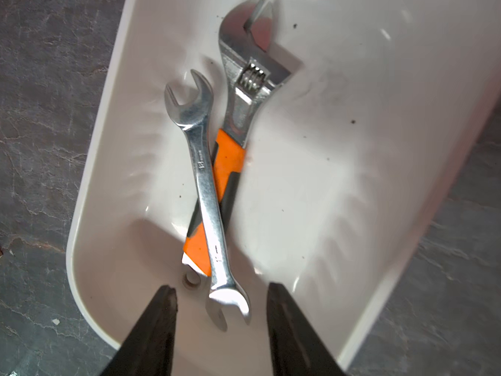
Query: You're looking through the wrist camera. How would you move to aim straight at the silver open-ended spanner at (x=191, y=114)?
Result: left 0.8 inches; up 1.4 inches
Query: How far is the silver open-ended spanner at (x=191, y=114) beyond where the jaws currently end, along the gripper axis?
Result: 4.2 inches
